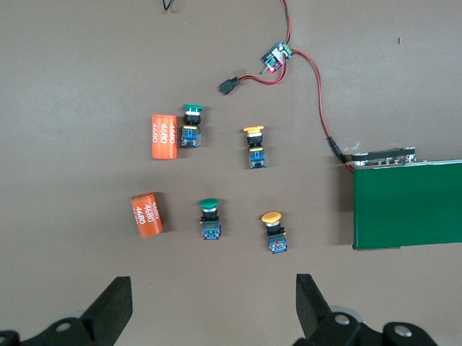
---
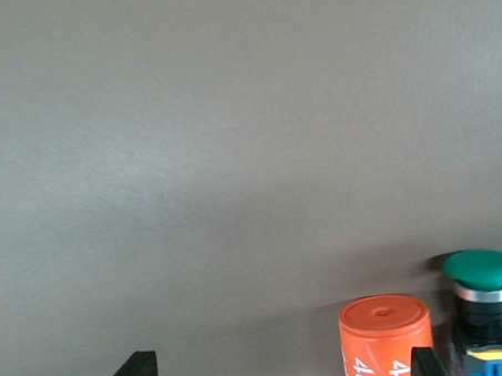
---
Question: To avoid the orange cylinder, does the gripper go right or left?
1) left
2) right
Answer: 1

